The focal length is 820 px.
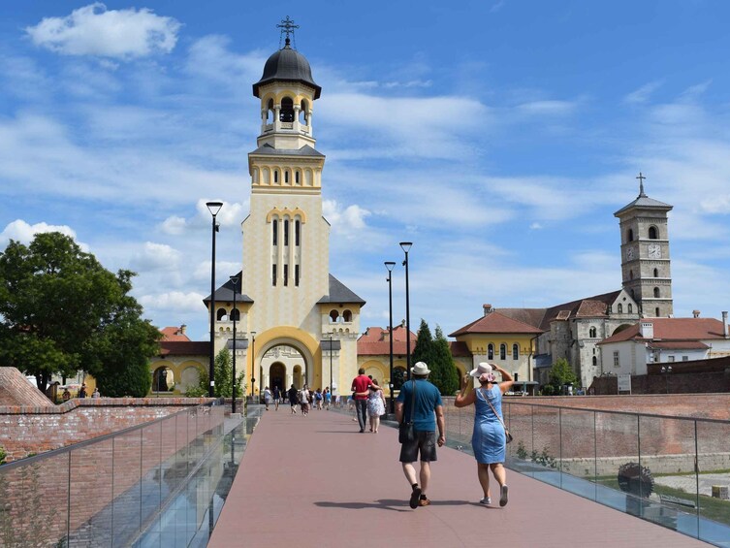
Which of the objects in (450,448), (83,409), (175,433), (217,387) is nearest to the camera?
(175,433)

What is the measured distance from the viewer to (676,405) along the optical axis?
160 feet

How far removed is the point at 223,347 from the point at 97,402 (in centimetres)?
3457

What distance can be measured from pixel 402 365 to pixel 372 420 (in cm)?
5098

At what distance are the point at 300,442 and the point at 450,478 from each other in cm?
825

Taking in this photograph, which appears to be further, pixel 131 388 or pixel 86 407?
pixel 131 388

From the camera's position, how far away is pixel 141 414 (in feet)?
103

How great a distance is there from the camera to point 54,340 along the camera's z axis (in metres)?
50.3

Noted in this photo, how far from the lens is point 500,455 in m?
9.79

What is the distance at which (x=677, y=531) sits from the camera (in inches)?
326

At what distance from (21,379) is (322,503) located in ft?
76.9

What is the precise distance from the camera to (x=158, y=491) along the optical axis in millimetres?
9243

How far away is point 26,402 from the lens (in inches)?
1127

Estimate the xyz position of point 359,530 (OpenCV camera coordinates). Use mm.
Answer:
(-60, 2636, 8416)

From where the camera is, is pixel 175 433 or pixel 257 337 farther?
pixel 257 337

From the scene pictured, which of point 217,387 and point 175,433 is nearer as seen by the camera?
point 175,433

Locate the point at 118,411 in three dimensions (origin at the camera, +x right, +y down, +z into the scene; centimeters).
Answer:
(-927, 518, 3091)

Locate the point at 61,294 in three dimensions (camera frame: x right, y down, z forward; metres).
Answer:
(-18.28, 1.23, 49.53)

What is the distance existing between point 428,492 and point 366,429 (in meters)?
14.7

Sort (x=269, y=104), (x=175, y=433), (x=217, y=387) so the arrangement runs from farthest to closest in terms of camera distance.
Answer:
(x=269, y=104) → (x=217, y=387) → (x=175, y=433)

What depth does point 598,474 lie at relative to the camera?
11447 millimetres

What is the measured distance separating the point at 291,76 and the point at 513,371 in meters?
34.2

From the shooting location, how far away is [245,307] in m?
65.9
